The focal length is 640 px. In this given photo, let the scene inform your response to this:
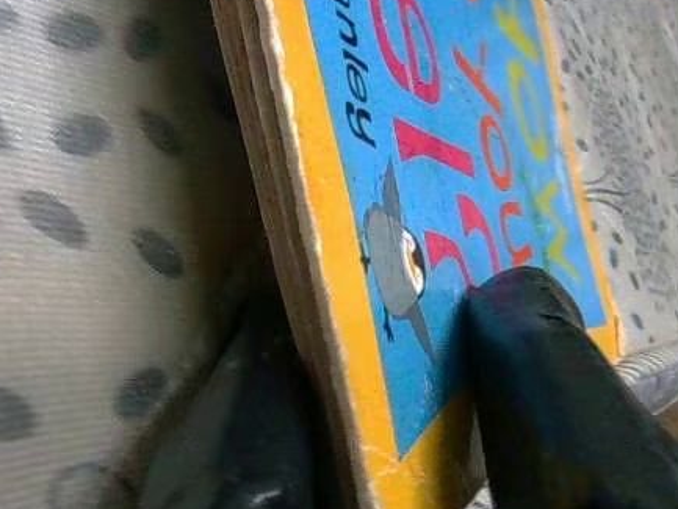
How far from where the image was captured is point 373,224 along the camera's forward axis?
0.08 metres

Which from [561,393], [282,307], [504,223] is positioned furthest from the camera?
[504,223]

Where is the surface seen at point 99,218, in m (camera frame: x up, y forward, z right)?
(0.005, 0.083, -0.031)

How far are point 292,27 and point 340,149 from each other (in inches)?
0.63

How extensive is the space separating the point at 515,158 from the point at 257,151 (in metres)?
0.09

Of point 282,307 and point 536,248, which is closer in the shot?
point 282,307

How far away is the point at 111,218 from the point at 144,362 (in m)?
0.02

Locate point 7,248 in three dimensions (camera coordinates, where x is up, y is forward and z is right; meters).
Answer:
(0.001, 0.075, -0.038)

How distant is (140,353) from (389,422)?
33mm

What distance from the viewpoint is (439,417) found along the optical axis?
84mm

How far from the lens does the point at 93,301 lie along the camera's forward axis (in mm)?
79

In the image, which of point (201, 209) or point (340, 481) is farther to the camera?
point (201, 209)

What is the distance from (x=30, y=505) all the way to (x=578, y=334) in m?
0.07

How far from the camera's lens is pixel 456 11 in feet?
0.48

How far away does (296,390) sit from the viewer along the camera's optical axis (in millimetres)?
73

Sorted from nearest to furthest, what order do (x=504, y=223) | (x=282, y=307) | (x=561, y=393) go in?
(x=561, y=393) → (x=282, y=307) → (x=504, y=223)

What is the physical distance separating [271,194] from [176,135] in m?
0.03

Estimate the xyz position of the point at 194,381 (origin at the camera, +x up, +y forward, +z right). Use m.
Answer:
(-0.017, 0.084, -0.019)

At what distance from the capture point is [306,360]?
74mm

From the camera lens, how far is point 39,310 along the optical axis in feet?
0.25

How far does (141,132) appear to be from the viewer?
0.09 m

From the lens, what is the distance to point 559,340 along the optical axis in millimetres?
74

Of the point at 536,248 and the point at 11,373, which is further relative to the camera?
the point at 536,248
